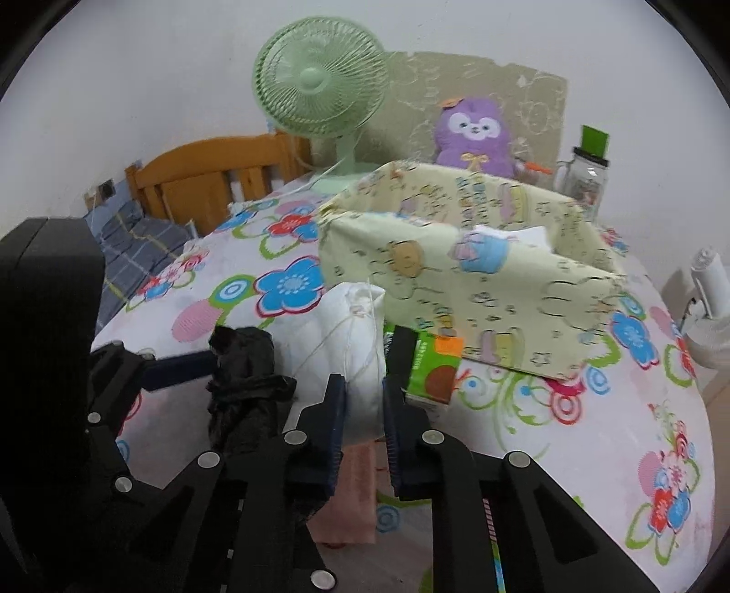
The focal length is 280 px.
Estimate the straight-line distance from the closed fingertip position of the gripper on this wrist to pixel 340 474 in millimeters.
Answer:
52

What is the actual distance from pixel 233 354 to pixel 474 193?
0.250 metres

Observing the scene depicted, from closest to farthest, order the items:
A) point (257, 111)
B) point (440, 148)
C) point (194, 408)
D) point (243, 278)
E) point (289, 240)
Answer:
point (194, 408) < point (243, 278) < point (289, 240) < point (440, 148) < point (257, 111)

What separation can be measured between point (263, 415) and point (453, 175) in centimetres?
25.8

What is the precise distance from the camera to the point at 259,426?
5.38 inches

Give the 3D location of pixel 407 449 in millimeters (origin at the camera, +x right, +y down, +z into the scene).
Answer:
(13, 40, 75)

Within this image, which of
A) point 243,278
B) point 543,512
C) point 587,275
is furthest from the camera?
point 243,278

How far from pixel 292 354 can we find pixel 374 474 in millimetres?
82

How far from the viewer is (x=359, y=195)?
0.664 feet

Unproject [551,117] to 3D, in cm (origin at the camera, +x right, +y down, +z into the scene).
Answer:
(37.3, -38.5, 35.6)

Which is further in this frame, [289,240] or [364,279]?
[289,240]

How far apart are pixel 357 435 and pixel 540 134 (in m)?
0.610

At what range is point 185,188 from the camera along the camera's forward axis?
76.3 cm

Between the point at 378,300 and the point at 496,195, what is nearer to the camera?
the point at 378,300

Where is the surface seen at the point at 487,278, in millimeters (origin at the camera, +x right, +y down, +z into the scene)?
(66, -19, 138)

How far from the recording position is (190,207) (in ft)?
2.673

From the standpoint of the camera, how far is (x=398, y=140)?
52.0cm

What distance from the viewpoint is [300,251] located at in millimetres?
321

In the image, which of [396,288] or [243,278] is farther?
[243,278]

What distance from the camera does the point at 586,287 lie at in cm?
11.5

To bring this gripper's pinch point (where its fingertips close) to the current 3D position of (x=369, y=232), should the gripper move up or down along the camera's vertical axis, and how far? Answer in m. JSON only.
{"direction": "up", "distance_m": 0.080}

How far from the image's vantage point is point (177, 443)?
0.493 feet

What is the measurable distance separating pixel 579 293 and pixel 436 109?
0.519m

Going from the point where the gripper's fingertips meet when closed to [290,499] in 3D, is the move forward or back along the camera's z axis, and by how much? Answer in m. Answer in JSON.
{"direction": "back", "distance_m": 0.071}

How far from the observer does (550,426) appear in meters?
0.148

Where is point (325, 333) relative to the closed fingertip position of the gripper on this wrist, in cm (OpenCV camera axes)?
(-2.0, -2.6, 1.4)

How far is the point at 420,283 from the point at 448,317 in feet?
0.099
